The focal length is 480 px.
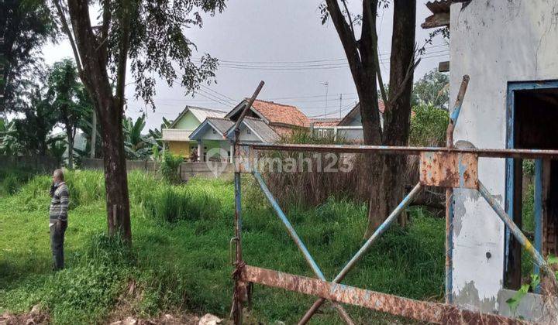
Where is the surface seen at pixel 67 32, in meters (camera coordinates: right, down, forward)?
(-2.83, -1.73, 6.36)

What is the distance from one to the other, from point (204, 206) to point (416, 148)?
28.4ft

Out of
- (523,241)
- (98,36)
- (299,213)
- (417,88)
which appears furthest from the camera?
(417,88)

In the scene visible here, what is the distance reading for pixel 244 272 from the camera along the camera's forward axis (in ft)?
11.4

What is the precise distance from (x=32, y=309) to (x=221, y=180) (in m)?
11.8

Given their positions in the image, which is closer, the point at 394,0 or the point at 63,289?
the point at 63,289

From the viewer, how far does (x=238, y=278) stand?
3488 mm

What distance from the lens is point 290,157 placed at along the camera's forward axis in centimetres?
1167

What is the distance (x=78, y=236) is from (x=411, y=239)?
6.25 m

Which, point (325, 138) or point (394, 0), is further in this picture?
point (325, 138)

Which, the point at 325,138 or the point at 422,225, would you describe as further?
the point at 325,138

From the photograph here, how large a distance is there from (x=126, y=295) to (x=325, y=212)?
578 cm

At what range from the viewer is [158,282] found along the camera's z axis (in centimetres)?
500

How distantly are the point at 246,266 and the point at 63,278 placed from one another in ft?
8.95

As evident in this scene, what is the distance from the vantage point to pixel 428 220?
1005 centimetres

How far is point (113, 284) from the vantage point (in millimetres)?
4922

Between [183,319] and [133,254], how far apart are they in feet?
3.53

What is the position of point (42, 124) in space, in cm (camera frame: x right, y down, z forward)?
(-1170, -190, 2353)

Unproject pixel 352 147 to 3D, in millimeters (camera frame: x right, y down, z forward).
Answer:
(434, -89, 2820)

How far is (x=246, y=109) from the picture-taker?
3223 millimetres

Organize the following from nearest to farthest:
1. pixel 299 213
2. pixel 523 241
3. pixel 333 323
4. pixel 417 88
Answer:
pixel 523 241 < pixel 333 323 < pixel 299 213 < pixel 417 88

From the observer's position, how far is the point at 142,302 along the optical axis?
4746 millimetres

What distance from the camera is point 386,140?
7117 mm
